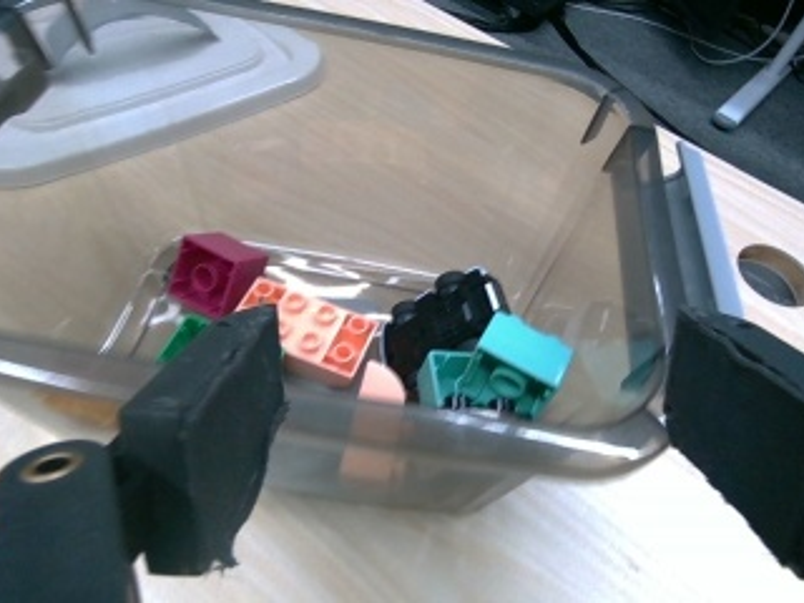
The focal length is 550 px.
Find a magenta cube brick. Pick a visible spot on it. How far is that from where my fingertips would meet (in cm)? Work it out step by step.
Where the fingertips would meet: pixel (469, 333), depth ≈ 11.2 cm
Magenta cube brick: pixel (222, 265), depth ≈ 26.2 cm
Ahead = object depth - fingertip depth = 26.2 - 11.2 = 15.0 cm
Right of the fingertips ≈ -10.7 cm
Down from the fingertips ≈ -2.4 cm
Total distance = √(ahead² + right² + down²) = √(15.0² + (-10.7)² + (-2.4)²) = 18.6 cm
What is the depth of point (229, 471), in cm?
7.4
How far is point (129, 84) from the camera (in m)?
0.233
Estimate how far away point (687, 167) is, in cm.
18.5
